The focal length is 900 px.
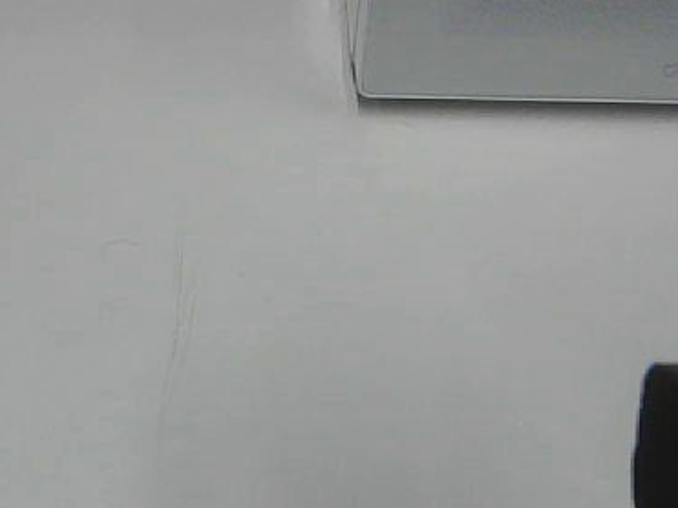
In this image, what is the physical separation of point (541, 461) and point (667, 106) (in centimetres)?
26.1

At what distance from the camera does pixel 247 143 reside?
51.3cm

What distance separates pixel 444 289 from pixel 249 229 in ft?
0.346

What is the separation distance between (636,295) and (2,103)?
1.204 feet

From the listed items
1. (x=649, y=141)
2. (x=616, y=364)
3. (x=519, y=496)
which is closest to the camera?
(x=519, y=496)

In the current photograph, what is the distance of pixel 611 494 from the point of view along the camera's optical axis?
391 mm

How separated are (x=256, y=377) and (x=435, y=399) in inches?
3.22

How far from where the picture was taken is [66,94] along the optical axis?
529mm

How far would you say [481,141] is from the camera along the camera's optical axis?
1.725 ft

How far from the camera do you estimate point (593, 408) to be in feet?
1.369

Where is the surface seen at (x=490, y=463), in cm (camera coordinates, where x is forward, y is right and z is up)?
(39.5, 6.5, -8.9)

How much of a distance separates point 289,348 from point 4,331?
0.134 meters

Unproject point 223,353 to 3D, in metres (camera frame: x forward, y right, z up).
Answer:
(0.420, -0.054, -0.047)

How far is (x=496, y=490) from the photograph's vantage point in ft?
1.270

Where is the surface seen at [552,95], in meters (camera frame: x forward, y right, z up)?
(0.533, 0.124, 0.092)

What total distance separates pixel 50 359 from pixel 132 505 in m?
0.084

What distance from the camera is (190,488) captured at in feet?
1.235

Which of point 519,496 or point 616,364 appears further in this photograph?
point 616,364

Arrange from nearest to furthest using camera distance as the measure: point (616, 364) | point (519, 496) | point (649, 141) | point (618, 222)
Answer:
point (519, 496), point (616, 364), point (618, 222), point (649, 141)

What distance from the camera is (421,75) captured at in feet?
1.679

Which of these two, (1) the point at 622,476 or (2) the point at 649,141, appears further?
(2) the point at 649,141

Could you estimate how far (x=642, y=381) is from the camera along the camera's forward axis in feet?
1.405

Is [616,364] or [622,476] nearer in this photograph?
[622,476]
